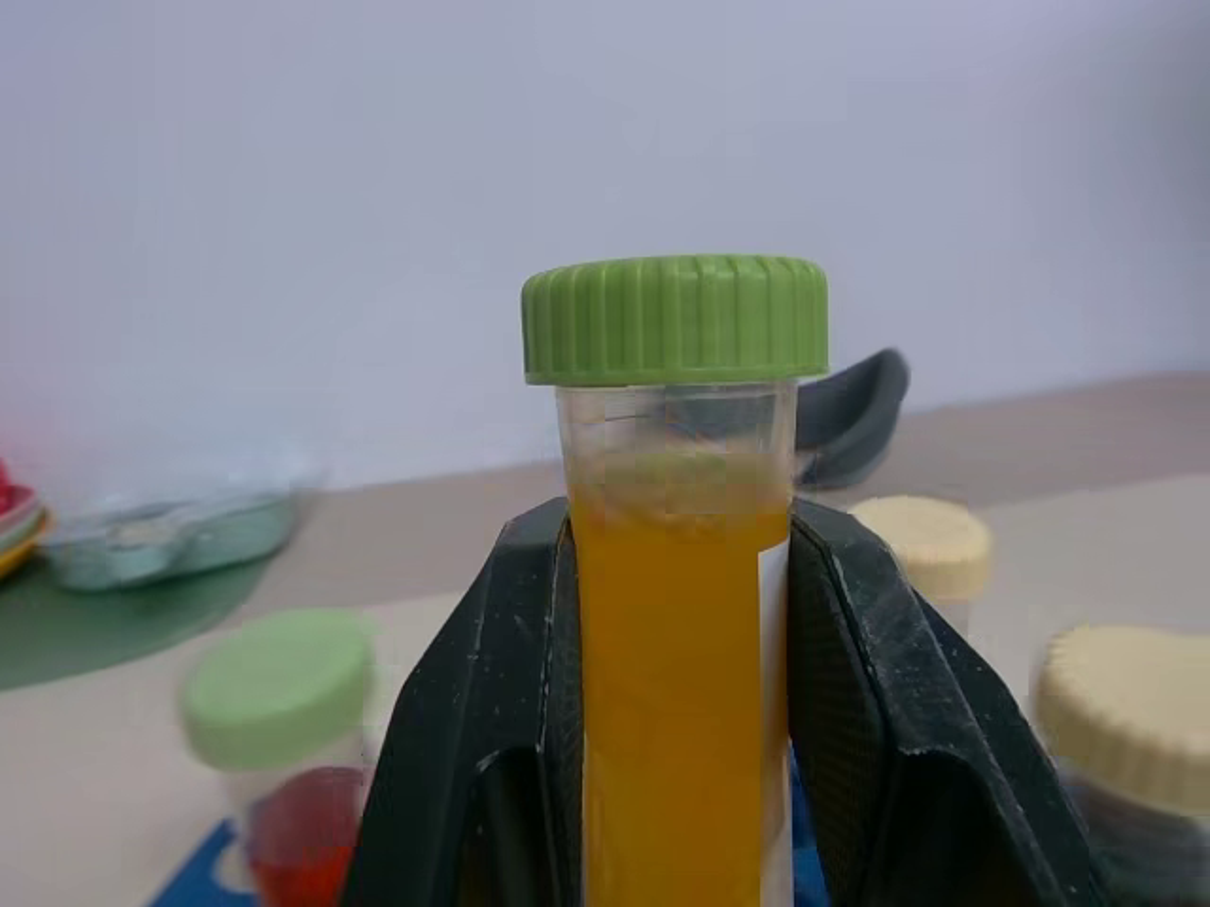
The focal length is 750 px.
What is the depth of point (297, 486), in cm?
54.4
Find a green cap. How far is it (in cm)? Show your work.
Pixel: (677, 320)
Endpoints: (524, 325), (827, 315)
Apparent size = sqrt((827 - 524)^2 + (325 - 315)^2) = 303 px
Real size ≈ 3.0 cm
Depth = focal length * real size / apparent size = 750 * 3.0 / 303 = 7.4 cm
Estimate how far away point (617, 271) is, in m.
0.069
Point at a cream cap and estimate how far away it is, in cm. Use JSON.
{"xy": [1123, 690], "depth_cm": 11.9}
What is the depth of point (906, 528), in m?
0.175
